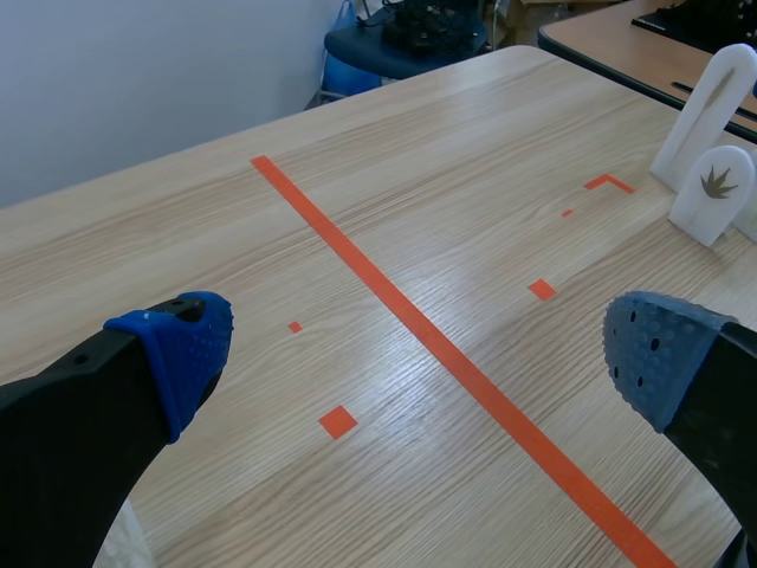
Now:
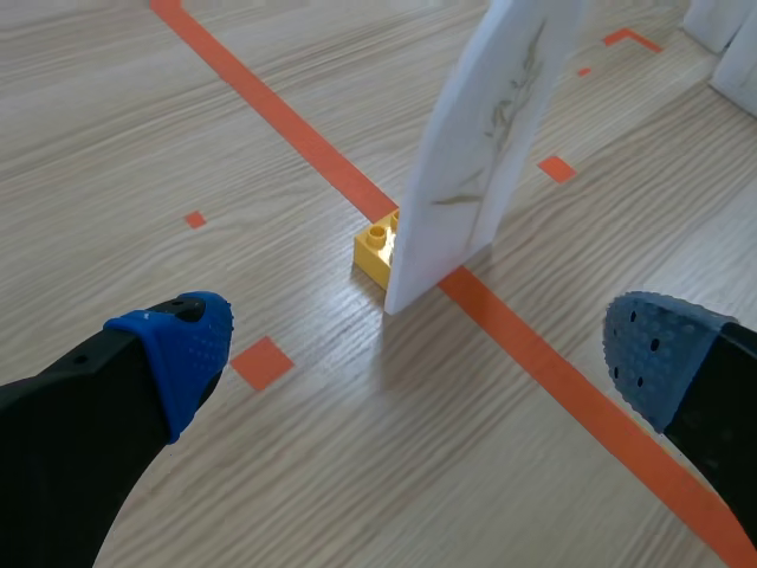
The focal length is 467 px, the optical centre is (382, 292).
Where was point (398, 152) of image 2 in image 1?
[428, 278]
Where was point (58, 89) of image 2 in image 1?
[208, 236]
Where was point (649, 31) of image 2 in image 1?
[625, 176]
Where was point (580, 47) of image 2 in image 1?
[568, 192]
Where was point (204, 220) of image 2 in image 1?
[300, 327]
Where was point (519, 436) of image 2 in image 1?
[501, 475]
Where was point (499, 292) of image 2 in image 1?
[494, 379]
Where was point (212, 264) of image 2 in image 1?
[306, 356]
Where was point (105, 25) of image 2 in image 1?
[234, 188]
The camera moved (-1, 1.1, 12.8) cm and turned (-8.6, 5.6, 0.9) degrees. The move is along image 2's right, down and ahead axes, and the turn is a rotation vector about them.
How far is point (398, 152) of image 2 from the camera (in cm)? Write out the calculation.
In image 1: (428, 278)
Lens distortion: small
Corrected for the turn = (428, 278) rotated by (8.6, -5.6, -0.9) degrees = (382, 207)
Parallax in y = 207 - 152 = 55 px
Pixels from centre = 207 - 292 = -85 px
Depth = (focal length * move down - pixels from centre * move ahead) / parallax = (467 * 1.1 - (-85) * 12.8) / 55 = (513.7 - (-1088)) / 55 = 1601.7 / 55 = 29.1 cm
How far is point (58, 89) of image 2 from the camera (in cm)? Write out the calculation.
In image 1: (208, 236)
Lens distortion: small
Corrected for the turn = (208, 236) rotated by (8.6, -5.6, -0.9) degrees = (146, 162)
Parallax in x = 146 - 58 = 88 px
Pixels from centre = 146 - 382 = -236 px
Depth = (focal length * move right - pixels from centre * move ahead) / parallax = (467 * (-1) - (-236) * 12.8) / 88 = (-467 - (-3020.8)) / 88 = 2553.8 / 88 = 29.0 cm
